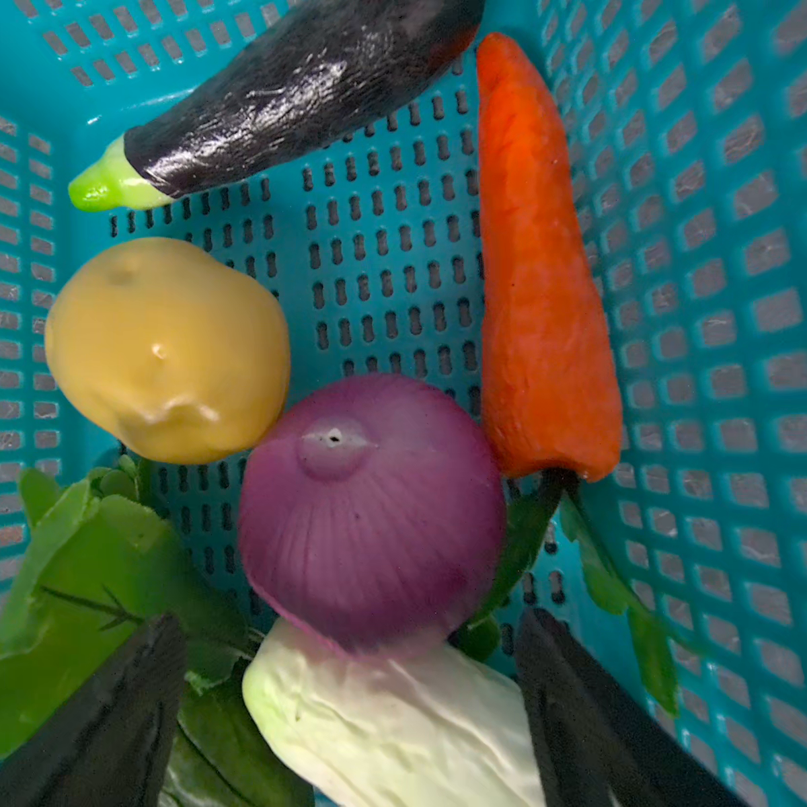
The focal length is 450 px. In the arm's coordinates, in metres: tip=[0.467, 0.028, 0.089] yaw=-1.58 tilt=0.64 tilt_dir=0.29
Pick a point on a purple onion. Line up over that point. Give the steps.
Purple onion: at (371, 502)
Spot straight below the gripper: (356, 620)
Gap right in the picture ≈ 0.004 m
Gap up in the picture ≈ 0.025 m
Picture right, in the arm's axes = (cos(yaw), sin(yaw)) = (cos(-1.58), sin(-1.58)) = (-0.009, -1.000)
Picture up, in the arm's axes = (-sin(yaw), cos(yaw)) = (1.000, -0.009)
Move = gap right × picture right + gap up × picture up = 0.004 × (-0.009, -1.000) + 0.025 × (1.000, -0.009) = (0.025, -0.004) m
New position = tip + move = (0.467, 0.028) + (0.025, -0.004) = (0.492, 0.024) m
Length of the move = √(0.025² + (-0.004)²) = 0.025 m
Lined up already (within 0.02 m)? 0.025 ≥ 0.02, so no
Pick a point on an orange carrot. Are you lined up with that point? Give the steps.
Orange carrot: at (551, 393)
Spot straight below the gripper: (356, 620)
Gap right in the picture ≈ 0.051 m
Gap up in the picture ≈ 0.051 m
Picture right, in the arm's axes = (cos(yaw), sin(yaw)) = (cos(-1.58), sin(-1.58)) = (-0.009, -1.000)
Picture up, in the arm's axes = (-sin(yaw), cos(yaw)) = (1.000, -0.009)
Move = gap right × picture right + gap up × picture up = 0.051 × (-0.009, -1.000) + 0.051 × (1.000, -0.009) = (0.051, -0.051) m
New position = tip + move = (0.467, 0.028) + (0.051, -0.051) = (0.518, -0.023) m
Length of the move = √(0.051² + (-0.051)²) = 0.072 m
Lined up (within 0.02 m)? 0.072 ≥ 0.02, so no
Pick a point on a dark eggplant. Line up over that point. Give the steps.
Dark eggplant: at (344, 60)
Spot straight below the gripper: (356, 620)
Gap right in the picture ≈ -0.006 m
Gap up in the picture ≈ 0.154 m
Picture right, in the arm's axes = (cos(yaw), sin(yaw)) = (cos(-1.58), sin(-1.58)) = (-0.009, -1.000)
Picture up, in the arm's axes = (-sin(yaw), cos(yaw)) = (1.000, -0.009)
Move = gap right × picture right + gap up × picture up = -0.006 × (-0.009, -1.000) + 0.154 × (1.000, -0.009) = (0.154, 0.005) m
New position = tip + move = (0.467, 0.028) + (0.154, 0.005) = (0.621, 0.033) m
Length of the move = √(0.154² + 0.005²) = 0.154 m
Lined up already (within 0.02 m)? 0.154 ≥ 0.02, so no
